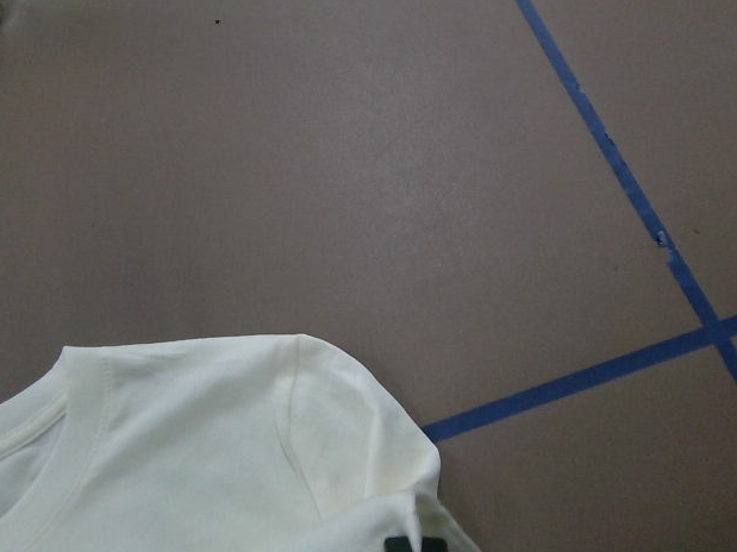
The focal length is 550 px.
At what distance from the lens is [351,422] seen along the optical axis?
0.965 feet

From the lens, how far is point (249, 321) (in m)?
0.320

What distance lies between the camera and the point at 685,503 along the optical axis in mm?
272

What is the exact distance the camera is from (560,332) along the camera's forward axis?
0.307 meters

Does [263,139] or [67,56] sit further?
[67,56]

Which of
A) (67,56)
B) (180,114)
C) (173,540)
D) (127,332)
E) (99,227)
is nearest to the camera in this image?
(173,540)

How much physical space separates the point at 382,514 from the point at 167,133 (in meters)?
0.279

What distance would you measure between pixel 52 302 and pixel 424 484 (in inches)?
9.50

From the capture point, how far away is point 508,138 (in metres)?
0.354

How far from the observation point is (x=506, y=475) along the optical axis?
0.282 metres

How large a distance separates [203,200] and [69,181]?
93 mm

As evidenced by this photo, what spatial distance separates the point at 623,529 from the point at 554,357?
8.9cm

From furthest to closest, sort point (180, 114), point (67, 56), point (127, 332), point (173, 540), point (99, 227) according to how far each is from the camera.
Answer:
point (67, 56), point (180, 114), point (99, 227), point (127, 332), point (173, 540)

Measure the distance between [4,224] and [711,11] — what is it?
1.636 ft

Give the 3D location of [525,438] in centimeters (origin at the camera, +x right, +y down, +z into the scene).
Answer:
(8.2, 8.5, 28.8)

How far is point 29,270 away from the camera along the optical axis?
33.9cm

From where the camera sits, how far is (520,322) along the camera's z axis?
0.310m

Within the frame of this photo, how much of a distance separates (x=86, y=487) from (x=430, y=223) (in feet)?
0.784

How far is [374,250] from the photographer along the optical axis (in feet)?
1.089

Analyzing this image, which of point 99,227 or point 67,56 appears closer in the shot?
point 99,227

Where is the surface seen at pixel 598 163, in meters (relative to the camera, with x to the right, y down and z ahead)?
(0.144, -0.071, 0.344)

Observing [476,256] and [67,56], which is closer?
[476,256]

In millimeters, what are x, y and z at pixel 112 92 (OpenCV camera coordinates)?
(-180, -130, 387)
